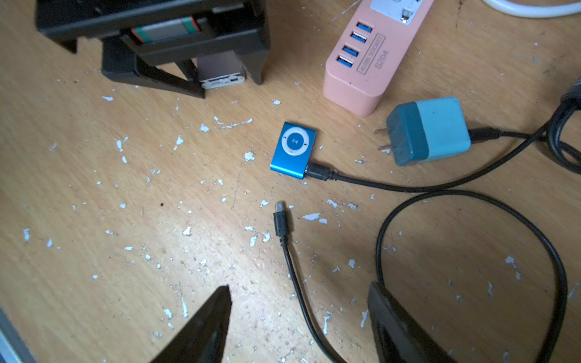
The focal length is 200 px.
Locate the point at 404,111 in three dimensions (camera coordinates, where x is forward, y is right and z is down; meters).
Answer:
(0.148, 0.080, -0.046)

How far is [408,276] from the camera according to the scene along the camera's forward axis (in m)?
0.155

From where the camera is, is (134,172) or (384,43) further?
(134,172)

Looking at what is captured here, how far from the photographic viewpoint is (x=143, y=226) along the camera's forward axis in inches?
7.00

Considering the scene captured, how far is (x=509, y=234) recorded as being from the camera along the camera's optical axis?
0.154 meters

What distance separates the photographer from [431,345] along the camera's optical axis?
6.1 cm

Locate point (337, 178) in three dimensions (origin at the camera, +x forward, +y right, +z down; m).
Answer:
(0.162, 0.034, -0.001)

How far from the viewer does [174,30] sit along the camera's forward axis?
0.094m

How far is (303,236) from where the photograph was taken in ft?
0.543

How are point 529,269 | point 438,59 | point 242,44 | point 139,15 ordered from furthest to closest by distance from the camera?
point 438,59, point 529,269, point 242,44, point 139,15

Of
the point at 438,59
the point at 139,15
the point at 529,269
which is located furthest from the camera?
the point at 438,59

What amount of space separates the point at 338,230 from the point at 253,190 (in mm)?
78

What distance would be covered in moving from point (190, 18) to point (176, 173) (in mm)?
127

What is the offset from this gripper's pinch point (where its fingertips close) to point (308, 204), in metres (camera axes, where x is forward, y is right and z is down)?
(0.074, 0.012, -0.032)

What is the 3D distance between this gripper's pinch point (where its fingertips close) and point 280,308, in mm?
77

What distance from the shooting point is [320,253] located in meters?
0.162

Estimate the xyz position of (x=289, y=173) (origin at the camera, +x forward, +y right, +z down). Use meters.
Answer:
(0.164, -0.004, -0.005)

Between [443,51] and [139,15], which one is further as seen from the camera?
[443,51]

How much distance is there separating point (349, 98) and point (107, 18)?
14.5 cm

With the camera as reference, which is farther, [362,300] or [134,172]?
[134,172]

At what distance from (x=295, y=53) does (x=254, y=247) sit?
0.169 metres

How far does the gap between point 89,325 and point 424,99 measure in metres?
0.334

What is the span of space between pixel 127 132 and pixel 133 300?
0.460ft

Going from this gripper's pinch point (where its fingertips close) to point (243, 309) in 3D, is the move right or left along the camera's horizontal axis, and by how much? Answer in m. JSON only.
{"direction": "left", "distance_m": 0.040}

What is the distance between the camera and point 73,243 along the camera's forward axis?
180 mm

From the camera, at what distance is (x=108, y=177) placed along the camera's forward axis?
0.187 meters

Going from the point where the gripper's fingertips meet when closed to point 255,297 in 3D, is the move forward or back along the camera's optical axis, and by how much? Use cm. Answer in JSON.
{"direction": "forward", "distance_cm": 6.6}
